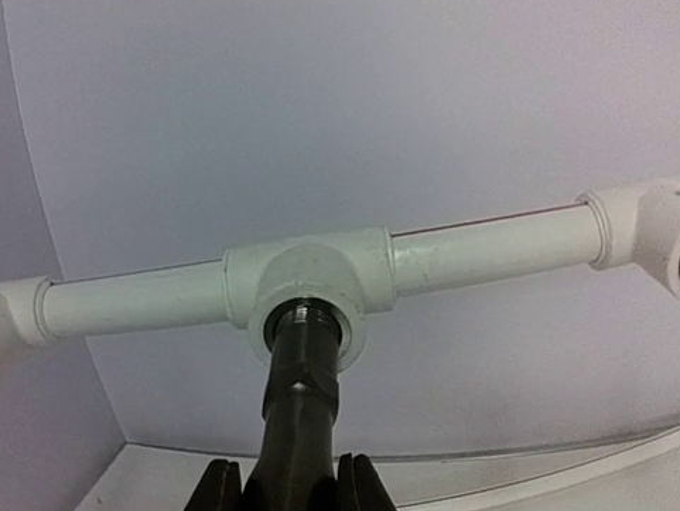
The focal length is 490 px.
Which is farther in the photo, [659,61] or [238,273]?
[659,61]

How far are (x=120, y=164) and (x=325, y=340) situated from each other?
0.49m

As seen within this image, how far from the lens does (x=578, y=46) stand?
1.372 ft

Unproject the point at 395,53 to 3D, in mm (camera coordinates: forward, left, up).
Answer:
(451, -57, 199)

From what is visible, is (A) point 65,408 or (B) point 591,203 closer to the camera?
(B) point 591,203

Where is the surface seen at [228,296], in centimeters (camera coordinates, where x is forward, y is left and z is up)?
(17.3, 4.0, -1.5)

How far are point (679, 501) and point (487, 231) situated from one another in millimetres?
499

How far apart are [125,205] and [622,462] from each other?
68.8 cm

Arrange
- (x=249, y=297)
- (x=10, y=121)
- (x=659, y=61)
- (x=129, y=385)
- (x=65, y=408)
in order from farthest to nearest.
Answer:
(x=129, y=385)
(x=65, y=408)
(x=10, y=121)
(x=659, y=61)
(x=249, y=297)

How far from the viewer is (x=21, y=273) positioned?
526 mm

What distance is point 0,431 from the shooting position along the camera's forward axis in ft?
1.50

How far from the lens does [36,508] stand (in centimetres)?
48.5

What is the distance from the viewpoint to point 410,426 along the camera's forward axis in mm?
599

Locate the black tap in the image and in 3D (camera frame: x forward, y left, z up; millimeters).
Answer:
[301, 401], at (109, 8, -34)

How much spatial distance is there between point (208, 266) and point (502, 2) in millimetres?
406

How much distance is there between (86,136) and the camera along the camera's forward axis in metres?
0.53

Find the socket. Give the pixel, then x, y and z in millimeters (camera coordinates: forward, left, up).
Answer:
(308,302), at (154, 10, -15)

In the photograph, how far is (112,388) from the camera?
2.174 feet

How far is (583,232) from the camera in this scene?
6.80 inches
